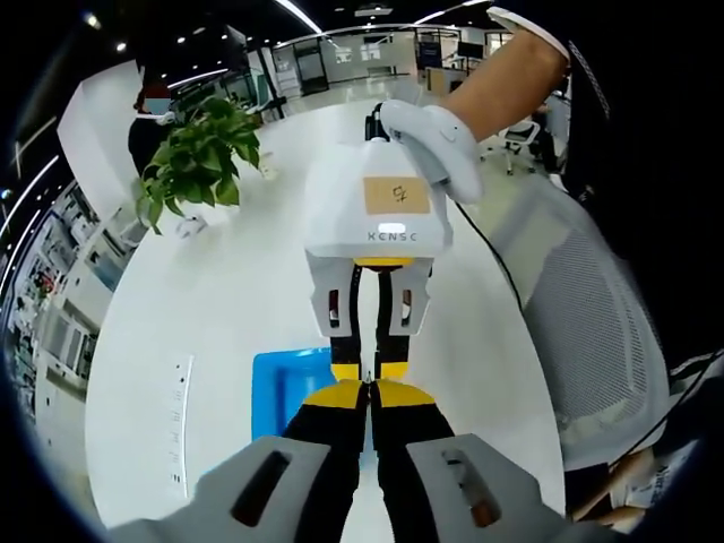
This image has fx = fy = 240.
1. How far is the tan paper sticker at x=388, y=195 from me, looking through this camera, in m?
0.087 m.
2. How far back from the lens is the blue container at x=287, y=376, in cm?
30.5 cm.
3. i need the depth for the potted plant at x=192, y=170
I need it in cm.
40.0 cm.
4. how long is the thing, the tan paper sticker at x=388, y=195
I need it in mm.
25 mm.
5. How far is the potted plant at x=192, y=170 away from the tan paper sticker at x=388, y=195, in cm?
55.1 cm.
